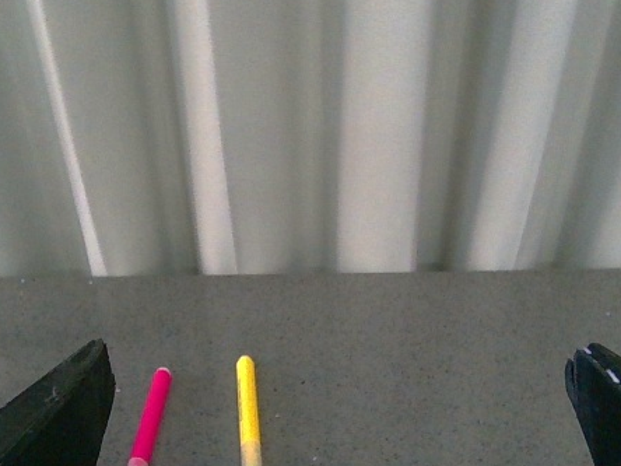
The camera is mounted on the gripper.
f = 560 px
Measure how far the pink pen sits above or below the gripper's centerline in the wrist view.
Down 285 mm.
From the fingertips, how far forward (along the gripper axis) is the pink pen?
219 mm.
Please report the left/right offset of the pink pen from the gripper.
Left 120 mm.
